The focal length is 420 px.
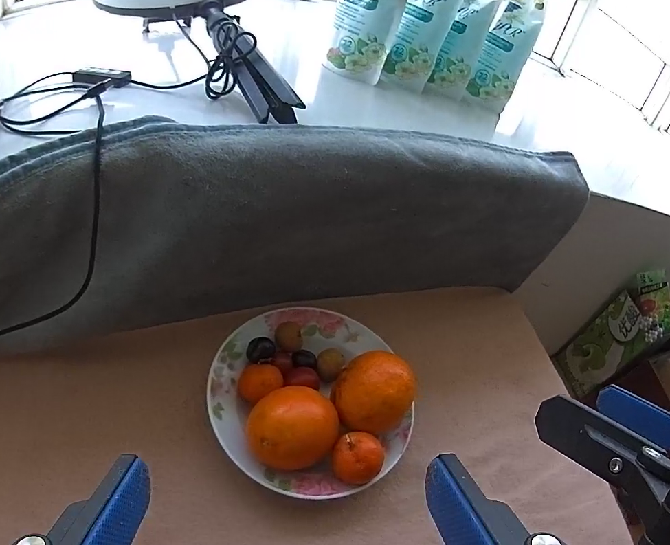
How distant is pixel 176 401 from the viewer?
0.32 m

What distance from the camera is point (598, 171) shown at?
53.1 cm

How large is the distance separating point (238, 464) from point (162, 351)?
129 millimetres

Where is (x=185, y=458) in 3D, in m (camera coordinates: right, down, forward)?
(-0.114, 0.140, 0.286)

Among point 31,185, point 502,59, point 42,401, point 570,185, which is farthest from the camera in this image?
point 502,59

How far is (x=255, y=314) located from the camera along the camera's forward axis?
15.62 inches

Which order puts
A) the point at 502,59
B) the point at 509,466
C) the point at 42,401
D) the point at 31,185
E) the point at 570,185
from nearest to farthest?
the point at 31,185 < the point at 42,401 < the point at 509,466 < the point at 570,185 < the point at 502,59

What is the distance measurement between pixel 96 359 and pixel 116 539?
0.970ft

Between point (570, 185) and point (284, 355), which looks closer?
point (284, 355)

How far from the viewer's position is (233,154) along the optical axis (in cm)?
27.8

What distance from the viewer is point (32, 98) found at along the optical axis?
12.35 inches

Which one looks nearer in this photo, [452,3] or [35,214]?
[35,214]

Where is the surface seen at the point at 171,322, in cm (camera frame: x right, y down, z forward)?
(-15.1, 4.4, 36.8)

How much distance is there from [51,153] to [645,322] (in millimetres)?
889

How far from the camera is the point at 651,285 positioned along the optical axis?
2.114ft

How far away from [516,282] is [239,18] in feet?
1.55

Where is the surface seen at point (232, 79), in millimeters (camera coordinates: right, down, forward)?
(-93, -192, 374)

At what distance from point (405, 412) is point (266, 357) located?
12.4cm

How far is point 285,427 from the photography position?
0.27 metres

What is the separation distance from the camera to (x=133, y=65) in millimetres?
399

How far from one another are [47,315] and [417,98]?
1.525ft

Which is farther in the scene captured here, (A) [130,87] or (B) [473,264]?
(B) [473,264]

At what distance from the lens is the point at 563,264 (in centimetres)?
59.3
